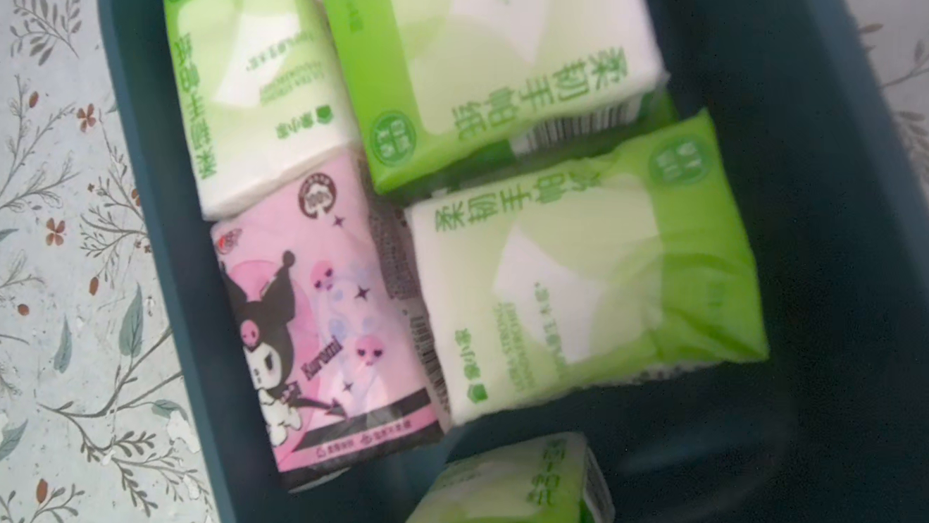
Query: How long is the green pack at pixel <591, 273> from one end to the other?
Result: 6.8 centimeters or so.
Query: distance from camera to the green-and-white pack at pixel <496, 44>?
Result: Somewhere near 10.8 centimeters.
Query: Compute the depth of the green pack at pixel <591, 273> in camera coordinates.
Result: Approximately 9.9 centimeters.
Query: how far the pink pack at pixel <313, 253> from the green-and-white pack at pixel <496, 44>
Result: Estimated: 6.4 centimeters.
